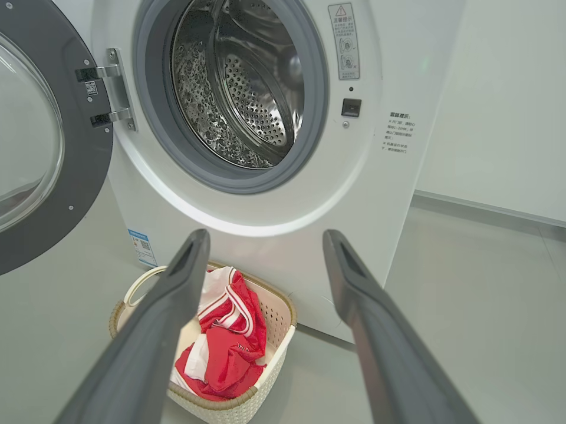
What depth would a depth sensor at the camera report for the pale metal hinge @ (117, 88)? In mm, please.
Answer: 472 millimetres.
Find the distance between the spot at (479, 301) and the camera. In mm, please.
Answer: 700 millimetres.
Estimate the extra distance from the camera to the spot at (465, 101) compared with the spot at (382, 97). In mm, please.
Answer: 490 millimetres.
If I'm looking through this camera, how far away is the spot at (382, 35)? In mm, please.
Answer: 317 millimetres.
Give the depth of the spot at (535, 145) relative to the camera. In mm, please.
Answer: 812 millimetres.
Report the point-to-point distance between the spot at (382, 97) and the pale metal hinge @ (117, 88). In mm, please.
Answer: 418 millimetres.
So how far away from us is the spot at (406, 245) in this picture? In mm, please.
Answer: 878 millimetres.
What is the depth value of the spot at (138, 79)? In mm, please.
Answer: 462 millimetres.
